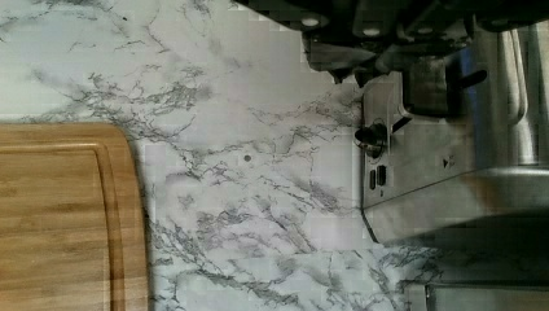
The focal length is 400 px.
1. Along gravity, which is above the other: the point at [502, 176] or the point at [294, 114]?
The point at [502, 176] is higher.
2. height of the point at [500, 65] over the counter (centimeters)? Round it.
Its height is 18 centimetres.
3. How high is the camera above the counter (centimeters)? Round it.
It's 35 centimetres up.
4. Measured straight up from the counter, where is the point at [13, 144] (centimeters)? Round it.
Its height is 2 centimetres.
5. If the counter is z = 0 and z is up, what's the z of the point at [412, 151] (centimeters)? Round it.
It's 11 centimetres up.
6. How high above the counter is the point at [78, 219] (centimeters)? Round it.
Its height is 2 centimetres.
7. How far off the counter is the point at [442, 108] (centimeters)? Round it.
Its height is 15 centimetres.
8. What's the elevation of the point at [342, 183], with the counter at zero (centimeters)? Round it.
It's 0 centimetres up.
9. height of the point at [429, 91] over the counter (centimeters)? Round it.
Its height is 15 centimetres.
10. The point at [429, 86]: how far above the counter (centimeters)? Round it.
It's 15 centimetres up.
